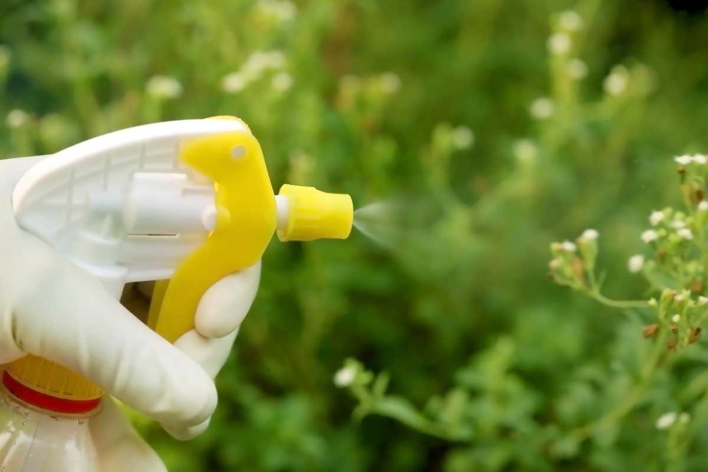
The yellow nozzle at (x=314, y=215) has a width of 2 centimetres.
The longest side of the white plastic housing at (x=123, y=200) is approximately 9 centimetres.
The estimated length of the yellow trigger at (x=229, y=231) is 8 centimetres.
Based on the photo, the length of the yellow nozzle at (x=314, y=215) is estimated at 3 centimetres.
